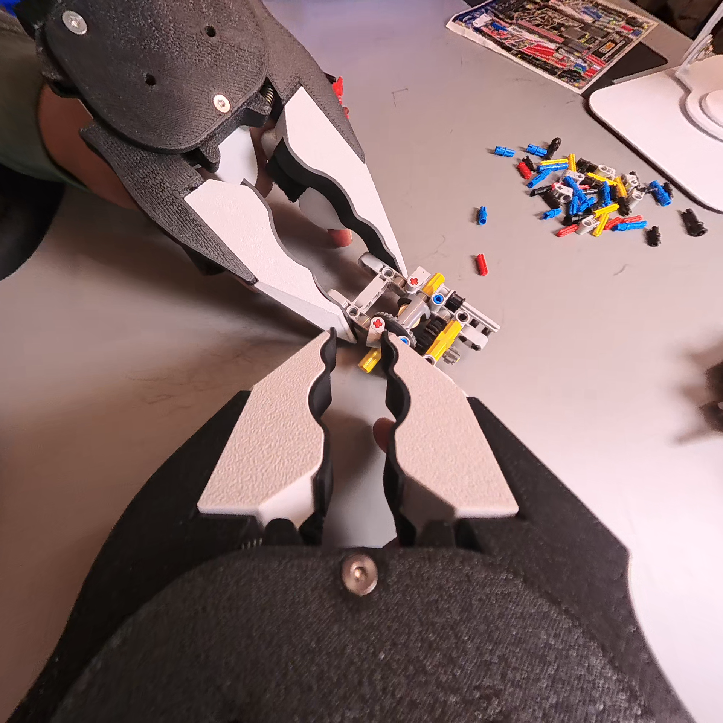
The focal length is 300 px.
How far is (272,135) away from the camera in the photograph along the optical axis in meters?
0.15

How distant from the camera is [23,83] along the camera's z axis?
0.13 metres

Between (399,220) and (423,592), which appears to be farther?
(399,220)

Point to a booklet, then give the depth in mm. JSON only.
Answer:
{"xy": [555, 39], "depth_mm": 326}

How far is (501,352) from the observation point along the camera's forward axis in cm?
18.3

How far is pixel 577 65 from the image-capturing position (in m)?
0.31

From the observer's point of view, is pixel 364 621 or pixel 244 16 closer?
pixel 364 621

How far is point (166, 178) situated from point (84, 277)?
0.405ft

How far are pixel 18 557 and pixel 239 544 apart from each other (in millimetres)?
157

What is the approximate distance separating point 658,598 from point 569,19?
0.55m

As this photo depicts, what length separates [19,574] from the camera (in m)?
0.13

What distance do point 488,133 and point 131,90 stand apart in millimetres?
266

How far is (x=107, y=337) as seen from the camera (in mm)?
174

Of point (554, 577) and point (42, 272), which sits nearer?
point (554, 577)

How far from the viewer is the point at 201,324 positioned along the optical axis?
0.18m

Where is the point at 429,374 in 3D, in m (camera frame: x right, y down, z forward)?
(0.023, 0.004, 0.103)

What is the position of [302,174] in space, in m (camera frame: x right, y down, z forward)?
(-0.028, -0.089, 0.144)

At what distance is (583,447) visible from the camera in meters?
0.16
